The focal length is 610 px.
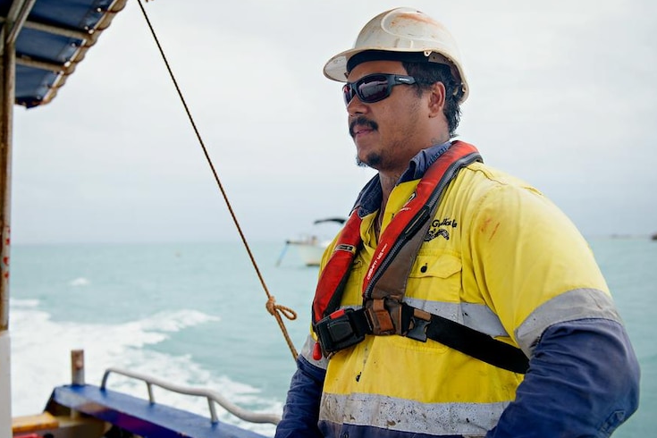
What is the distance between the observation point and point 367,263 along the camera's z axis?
1864 mm

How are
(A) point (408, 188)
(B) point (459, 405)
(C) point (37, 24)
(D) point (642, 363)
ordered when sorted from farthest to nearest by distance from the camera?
(D) point (642, 363)
(C) point (37, 24)
(A) point (408, 188)
(B) point (459, 405)

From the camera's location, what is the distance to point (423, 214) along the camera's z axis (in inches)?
60.1

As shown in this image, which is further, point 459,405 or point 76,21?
point 76,21

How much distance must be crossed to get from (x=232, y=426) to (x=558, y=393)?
2820 mm

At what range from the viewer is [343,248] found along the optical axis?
1.92 m

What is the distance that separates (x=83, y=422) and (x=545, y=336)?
4318mm

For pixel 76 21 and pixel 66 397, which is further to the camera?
pixel 66 397

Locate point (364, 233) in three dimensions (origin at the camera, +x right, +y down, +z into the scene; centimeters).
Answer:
(11, 5, 191)

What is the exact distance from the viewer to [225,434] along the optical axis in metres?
3.49

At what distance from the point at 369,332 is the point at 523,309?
1.48ft

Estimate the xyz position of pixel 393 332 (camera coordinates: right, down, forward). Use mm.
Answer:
(158, 276, 1491)

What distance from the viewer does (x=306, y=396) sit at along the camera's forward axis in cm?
195

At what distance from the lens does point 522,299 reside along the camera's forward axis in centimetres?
125

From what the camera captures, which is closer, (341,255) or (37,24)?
(341,255)

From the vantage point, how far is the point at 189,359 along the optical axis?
61.4ft

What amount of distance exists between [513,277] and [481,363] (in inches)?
9.1

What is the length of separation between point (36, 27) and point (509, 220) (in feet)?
9.92

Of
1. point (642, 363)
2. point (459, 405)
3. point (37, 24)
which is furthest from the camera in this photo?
point (642, 363)

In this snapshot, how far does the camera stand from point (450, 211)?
150cm

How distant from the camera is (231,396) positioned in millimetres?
14352

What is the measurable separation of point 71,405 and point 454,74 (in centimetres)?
419

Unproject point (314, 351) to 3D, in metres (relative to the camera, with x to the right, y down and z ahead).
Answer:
(-0.05, 0.42, 1.94)
